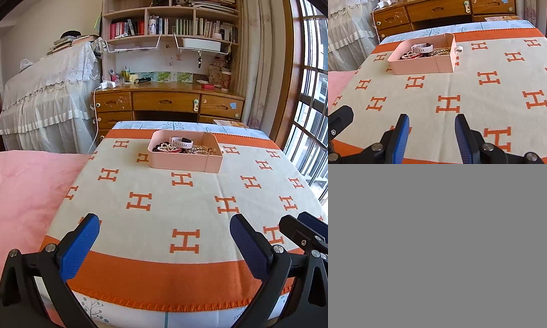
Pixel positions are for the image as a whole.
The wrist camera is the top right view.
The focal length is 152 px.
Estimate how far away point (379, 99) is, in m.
0.351
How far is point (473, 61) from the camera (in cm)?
37.9
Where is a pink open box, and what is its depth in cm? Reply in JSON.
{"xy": [421, 66], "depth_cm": 37.5}
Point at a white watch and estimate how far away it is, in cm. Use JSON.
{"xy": [422, 48], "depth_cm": 41.0}
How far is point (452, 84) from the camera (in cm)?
33.3
